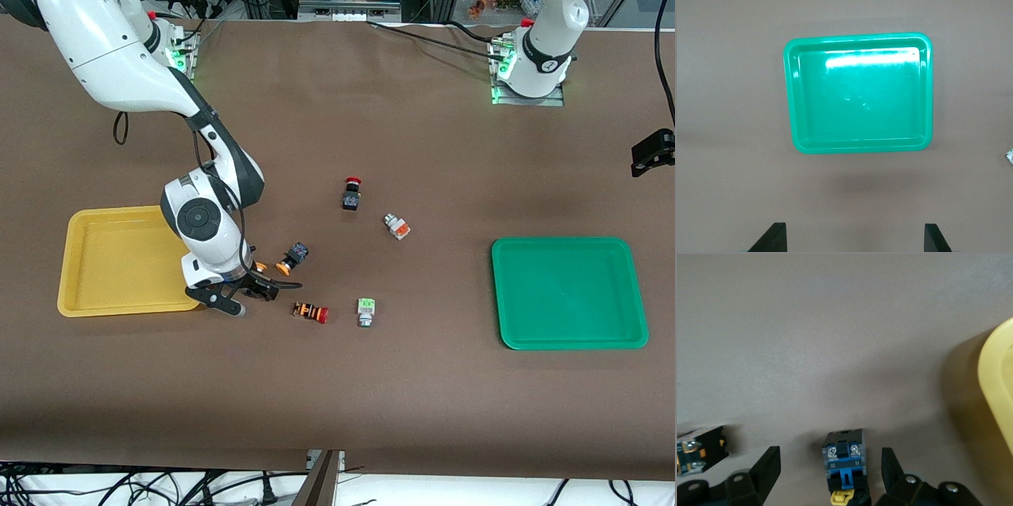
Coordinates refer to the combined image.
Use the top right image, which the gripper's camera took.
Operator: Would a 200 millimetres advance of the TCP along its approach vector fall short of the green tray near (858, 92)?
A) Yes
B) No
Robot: A)
